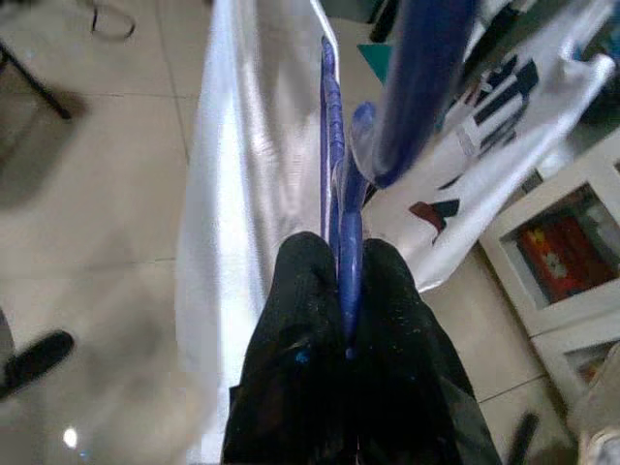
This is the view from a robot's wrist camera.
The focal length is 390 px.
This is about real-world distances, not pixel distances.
The point at (484, 136) and the point at (104, 206) are 81.4 centimeters apart.
Going straight from the point at (390, 266) to the point at (516, 225) covers 117.8 centimeters.
Comparing how far the point at (535, 265) and the point at (335, 277) are from the camera, the farther is the point at (535, 265).
Out of the point at (104, 206) and the point at (390, 266), closest to the camera is the point at (390, 266).
In the real scene, the point at (535, 265) and the point at (335, 277) are separated by 128.6 centimeters, point to point.
In camera coordinates, the point at (542, 279) has a depth of 114.7 centimeters.
